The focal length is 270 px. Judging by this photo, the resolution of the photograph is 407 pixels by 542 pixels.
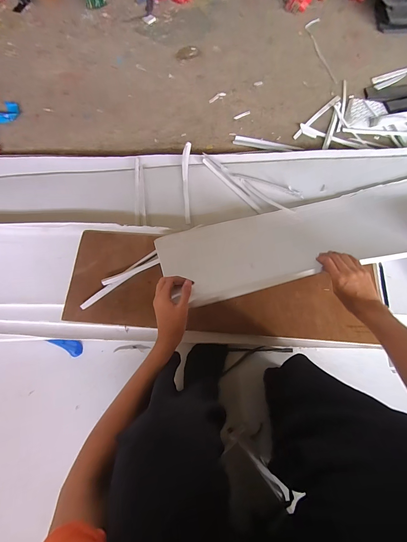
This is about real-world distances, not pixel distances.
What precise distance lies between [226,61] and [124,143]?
53.9 centimetres

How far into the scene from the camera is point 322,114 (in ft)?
3.06

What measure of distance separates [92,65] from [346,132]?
3.312 ft

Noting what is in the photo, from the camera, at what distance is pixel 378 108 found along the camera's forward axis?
0.92 metres

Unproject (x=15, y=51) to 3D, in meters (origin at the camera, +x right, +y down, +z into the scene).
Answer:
(-0.795, -0.930, 1.145)

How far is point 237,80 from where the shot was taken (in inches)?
39.91

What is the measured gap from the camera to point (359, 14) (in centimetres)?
110.6

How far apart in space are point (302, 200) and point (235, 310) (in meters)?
0.37

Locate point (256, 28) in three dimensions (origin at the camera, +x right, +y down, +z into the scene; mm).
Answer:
(218, -996, 1108)

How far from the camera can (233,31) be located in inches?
43.90

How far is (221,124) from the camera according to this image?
0.96m

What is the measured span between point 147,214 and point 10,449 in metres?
0.62

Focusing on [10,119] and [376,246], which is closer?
[376,246]

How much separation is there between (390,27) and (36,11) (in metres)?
1.50

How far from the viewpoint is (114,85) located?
1.05m

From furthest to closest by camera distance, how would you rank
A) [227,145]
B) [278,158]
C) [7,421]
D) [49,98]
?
1. [49,98]
2. [227,145]
3. [278,158]
4. [7,421]

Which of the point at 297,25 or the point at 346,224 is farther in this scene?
the point at 297,25

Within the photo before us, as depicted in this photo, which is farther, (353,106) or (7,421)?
(353,106)

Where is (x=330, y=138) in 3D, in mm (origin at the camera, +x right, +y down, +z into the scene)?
(420, -438, 892)

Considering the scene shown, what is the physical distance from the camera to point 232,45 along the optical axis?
108.7cm

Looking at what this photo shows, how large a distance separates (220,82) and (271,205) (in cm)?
62.7

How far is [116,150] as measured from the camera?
3.047ft

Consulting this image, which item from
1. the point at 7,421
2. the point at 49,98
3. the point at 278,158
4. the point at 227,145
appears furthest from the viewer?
the point at 49,98
